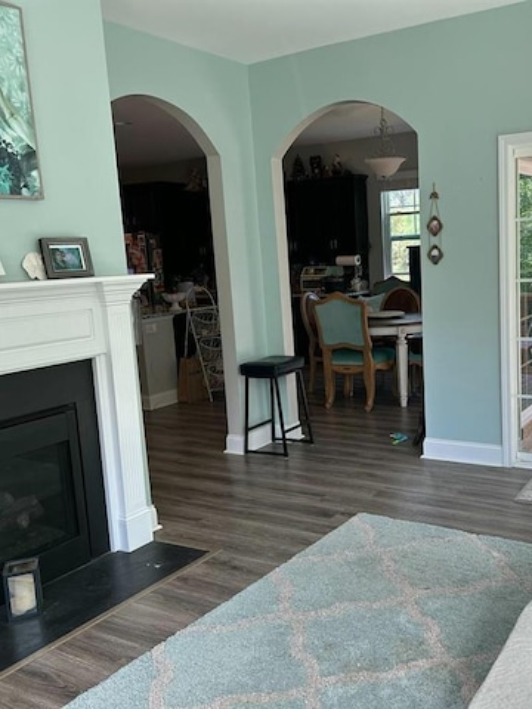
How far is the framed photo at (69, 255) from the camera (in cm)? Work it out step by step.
Endpoints: (41, 257), (91, 258)
Physical size ≈ 22.1 cm
Size in the image = sqrt((91 - 41)^2 + (258 - 257)^2) = 50 px
Focal length ≈ 700 px
Distance from the camera = focal length * physical size / size in the image = 700 * 22.1 / 50 = 309.4 cm
